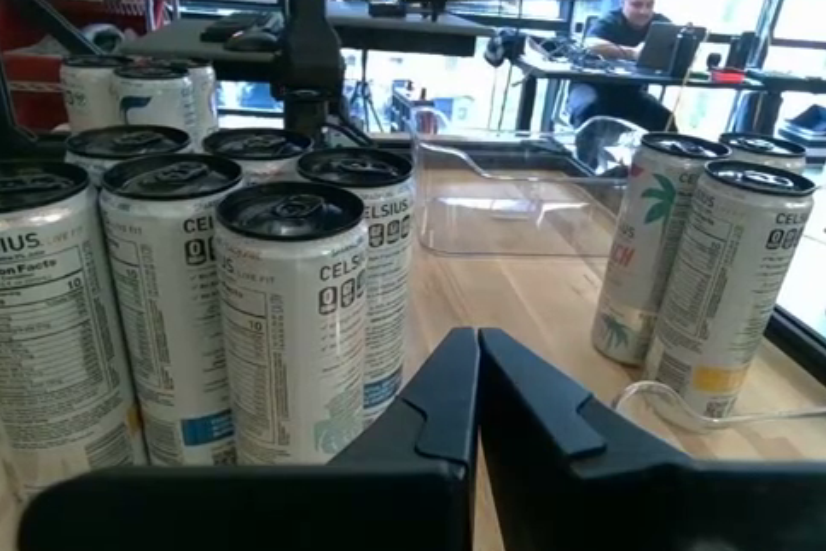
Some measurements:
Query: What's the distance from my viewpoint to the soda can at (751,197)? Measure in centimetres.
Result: Depth: 27.7 cm.
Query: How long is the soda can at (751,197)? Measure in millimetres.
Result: Looks like 138 mm.
